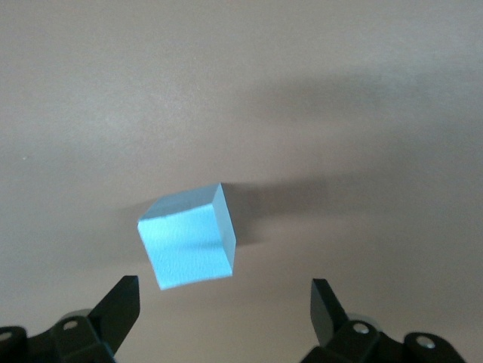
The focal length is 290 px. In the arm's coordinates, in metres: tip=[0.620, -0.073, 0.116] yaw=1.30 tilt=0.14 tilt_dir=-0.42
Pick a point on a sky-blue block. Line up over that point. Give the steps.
Sky-blue block: pixel (186, 234)
Going straight down, the gripper lands at: (232, 246)
Gap right in the picture ≈ -0.031 m
Gap up in the picture ≈ 0.016 m
Picture right, in the arm's axes = (cos(yaw), sin(yaw)) = (cos(1.30), sin(1.30)) = (0.267, 0.964)
Picture up, in the arm's axes = (-sin(yaw), cos(yaw)) = (-0.964, 0.267)
Move = gap right × picture right + gap up × picture up = -0.031 × (0.267, 0.964) + 0.016 × (-0.964, 0.267) = (-0.024, -0.026) m
Goal = tip + move = (0.620, -0.073) + (-0.024, -0.026) = (0.596, -0.099) m
Length of the move = √((-0.024)² + (-0.026)²) = 0.035 m
Lined up to begin with (within 0.02 m)? 0.035 ≥ 0.02, so no
